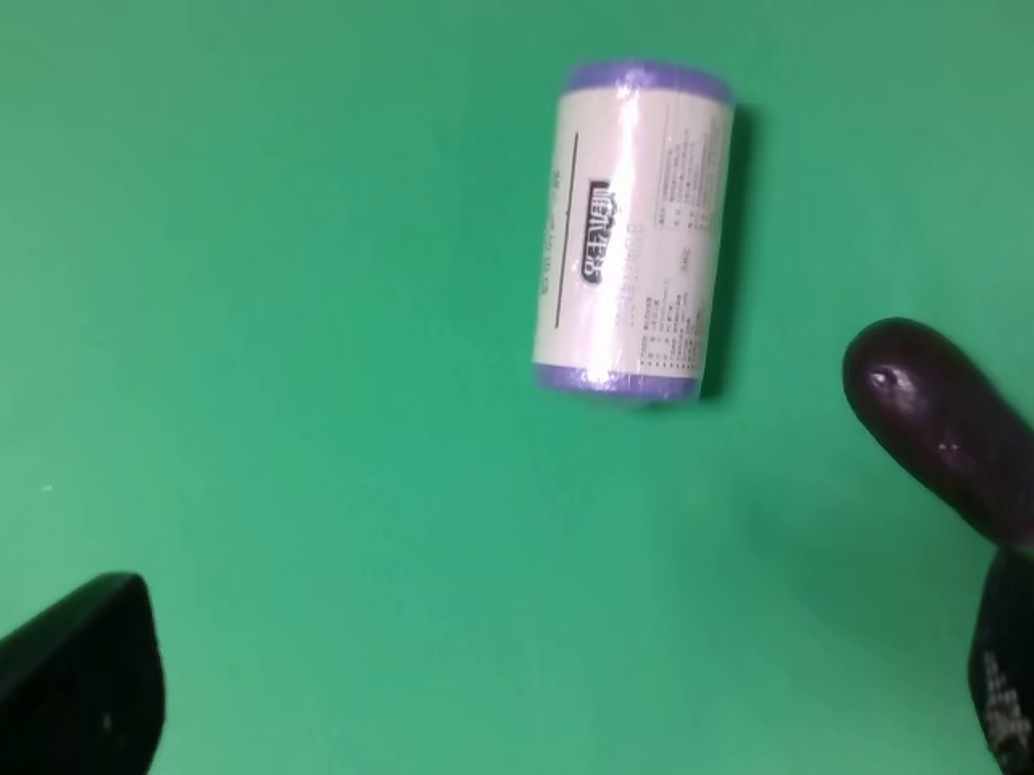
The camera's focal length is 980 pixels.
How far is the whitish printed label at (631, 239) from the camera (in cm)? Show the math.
True span ≈ 9.4 cm
Endpoints: (617, 372), (647, 91)
Span in the image = √((647 - 617)² + (372 - 91)²) = 283 px
Depth = focal length × true span / span in the image = 980 × 9.4 / 283 = 32.6 cm
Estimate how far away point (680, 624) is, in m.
0.403
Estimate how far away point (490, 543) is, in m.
0.405
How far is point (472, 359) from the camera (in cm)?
40.1
